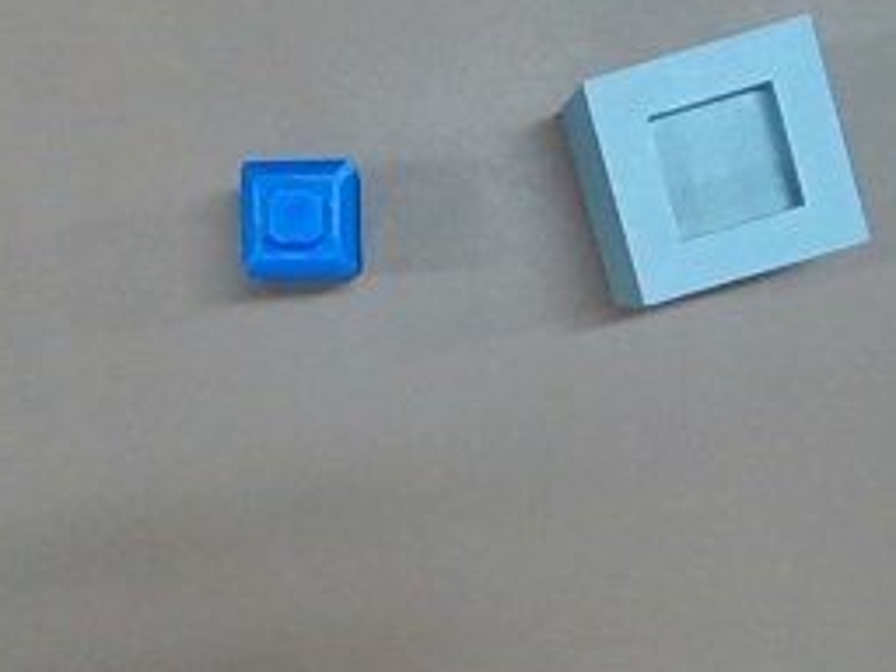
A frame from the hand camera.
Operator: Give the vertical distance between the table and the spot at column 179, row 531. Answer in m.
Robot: 0.000 m.
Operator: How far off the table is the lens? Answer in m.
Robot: 0.604 m.
